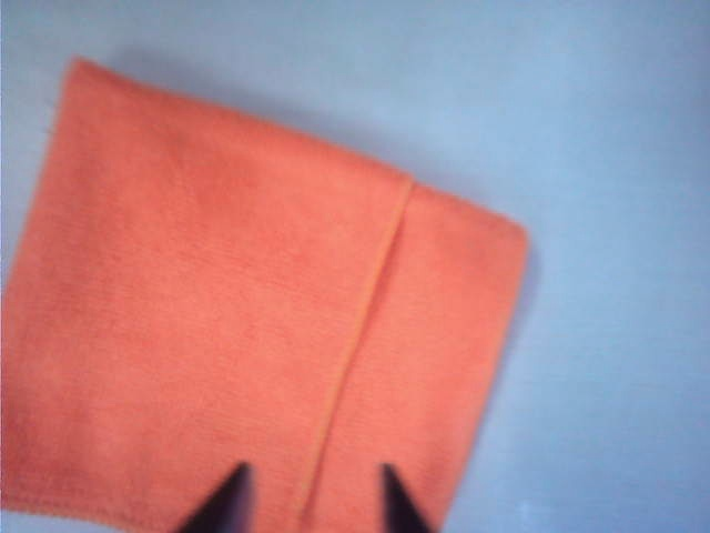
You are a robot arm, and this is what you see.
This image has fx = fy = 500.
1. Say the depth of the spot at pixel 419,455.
Approx. 19.9 cm
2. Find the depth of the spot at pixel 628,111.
Approx. 22.1 cm
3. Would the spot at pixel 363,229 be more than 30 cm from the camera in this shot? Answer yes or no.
No
